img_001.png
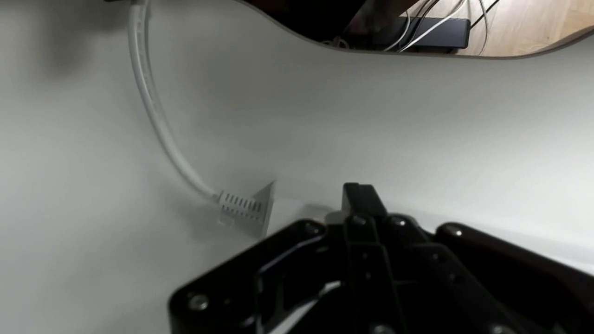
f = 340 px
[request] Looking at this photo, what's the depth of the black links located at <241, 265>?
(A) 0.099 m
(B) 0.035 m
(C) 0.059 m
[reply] A
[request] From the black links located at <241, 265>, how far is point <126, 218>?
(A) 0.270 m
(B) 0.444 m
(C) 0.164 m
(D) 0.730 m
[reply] C
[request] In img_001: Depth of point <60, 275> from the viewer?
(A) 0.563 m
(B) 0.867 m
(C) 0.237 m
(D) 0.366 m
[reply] C
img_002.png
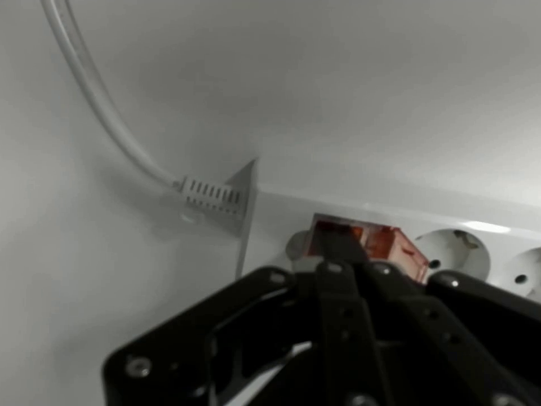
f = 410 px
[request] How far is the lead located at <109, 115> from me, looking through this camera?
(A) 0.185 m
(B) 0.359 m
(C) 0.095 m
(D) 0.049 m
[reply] A
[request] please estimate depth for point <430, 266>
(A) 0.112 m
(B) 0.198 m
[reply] B
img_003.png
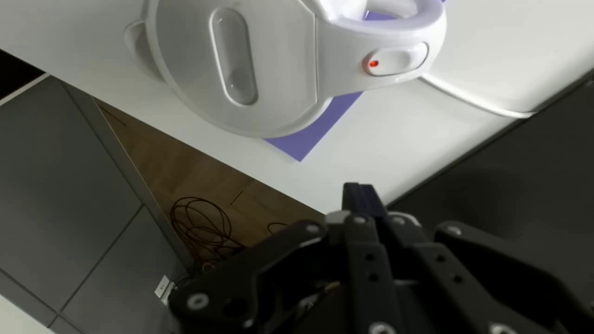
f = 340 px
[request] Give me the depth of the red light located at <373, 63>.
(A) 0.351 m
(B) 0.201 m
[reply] B
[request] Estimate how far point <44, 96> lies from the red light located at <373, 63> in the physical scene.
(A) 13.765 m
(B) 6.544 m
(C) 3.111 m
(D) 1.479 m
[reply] D
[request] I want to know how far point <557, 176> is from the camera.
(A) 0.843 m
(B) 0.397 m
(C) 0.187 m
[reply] B
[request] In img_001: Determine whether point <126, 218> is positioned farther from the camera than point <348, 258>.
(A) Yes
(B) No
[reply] A
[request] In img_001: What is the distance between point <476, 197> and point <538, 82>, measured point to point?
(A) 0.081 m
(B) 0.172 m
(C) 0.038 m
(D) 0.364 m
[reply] A
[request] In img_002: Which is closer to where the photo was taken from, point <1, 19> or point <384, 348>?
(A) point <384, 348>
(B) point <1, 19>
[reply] A
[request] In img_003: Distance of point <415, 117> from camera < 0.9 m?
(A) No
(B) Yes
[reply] B
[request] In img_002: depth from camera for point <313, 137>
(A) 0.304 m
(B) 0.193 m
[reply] B
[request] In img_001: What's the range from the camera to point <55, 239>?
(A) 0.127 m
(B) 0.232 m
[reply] B
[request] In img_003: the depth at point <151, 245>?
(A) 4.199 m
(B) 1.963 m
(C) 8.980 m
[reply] B
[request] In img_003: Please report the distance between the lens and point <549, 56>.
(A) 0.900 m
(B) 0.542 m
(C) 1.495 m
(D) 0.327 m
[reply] D
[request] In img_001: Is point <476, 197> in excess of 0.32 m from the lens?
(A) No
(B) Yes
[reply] A
